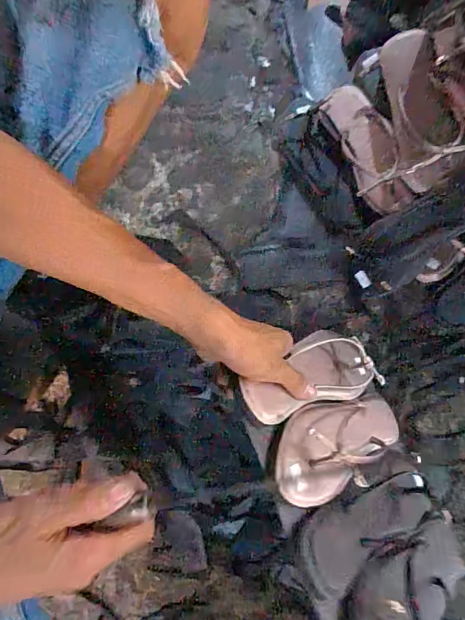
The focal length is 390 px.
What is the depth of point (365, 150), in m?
0.55
